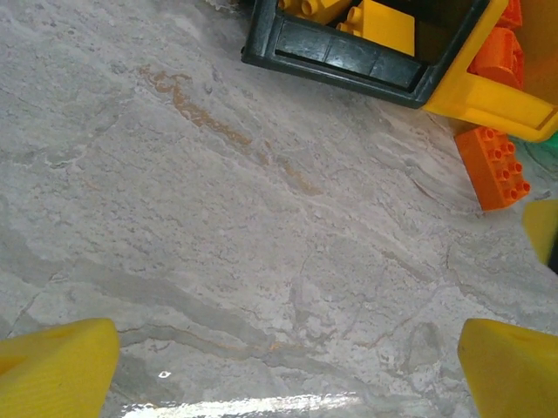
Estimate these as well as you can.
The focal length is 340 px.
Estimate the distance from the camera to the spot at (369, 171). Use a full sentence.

From the lens, the spot at (369, 171) is about 0.232 metres away.

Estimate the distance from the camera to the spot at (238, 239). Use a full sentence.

From the lens, the spot at (238, 239) is about 0.193 metres away.

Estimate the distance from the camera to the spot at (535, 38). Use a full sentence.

From the lens, the spot at (535, 38) is about 0.274 metres away.

